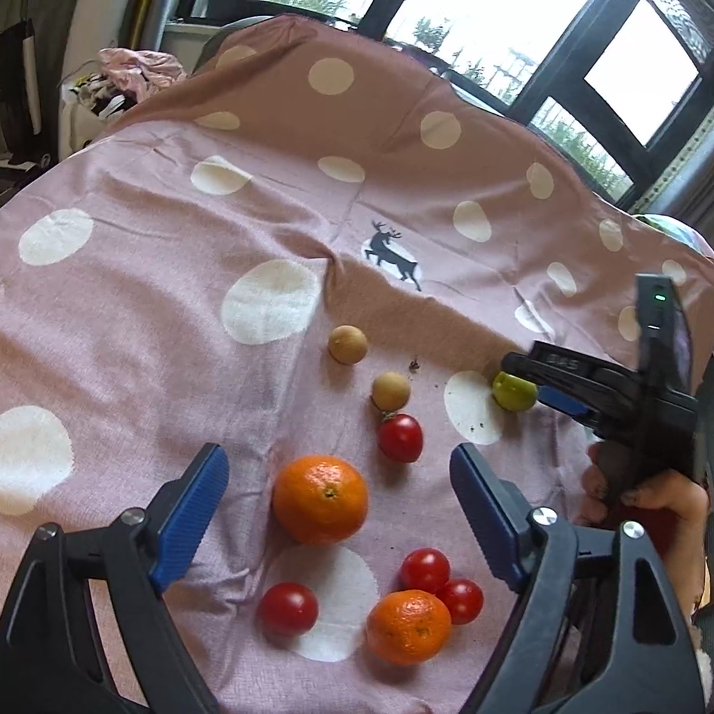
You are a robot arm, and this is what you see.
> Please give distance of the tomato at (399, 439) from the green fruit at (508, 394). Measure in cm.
Approx. 13 cm
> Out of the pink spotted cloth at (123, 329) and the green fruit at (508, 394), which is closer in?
The pink spotted cloth
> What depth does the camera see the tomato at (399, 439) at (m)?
Approx. 0.19 m
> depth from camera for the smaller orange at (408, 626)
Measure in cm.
Approx. 12 cm
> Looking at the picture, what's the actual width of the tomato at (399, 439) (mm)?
Approx. 28 mm
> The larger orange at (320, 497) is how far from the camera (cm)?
Approx. 14 cm
